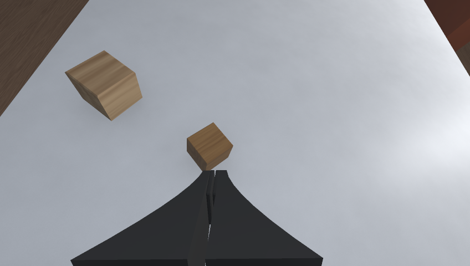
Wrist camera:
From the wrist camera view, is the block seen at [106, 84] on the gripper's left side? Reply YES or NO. YES
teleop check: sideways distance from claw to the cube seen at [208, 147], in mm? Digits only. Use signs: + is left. 14
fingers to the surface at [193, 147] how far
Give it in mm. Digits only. 85
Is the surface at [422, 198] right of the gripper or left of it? right
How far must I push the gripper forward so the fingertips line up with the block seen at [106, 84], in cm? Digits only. 9.8
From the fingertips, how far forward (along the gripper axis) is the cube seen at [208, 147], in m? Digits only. 0.079
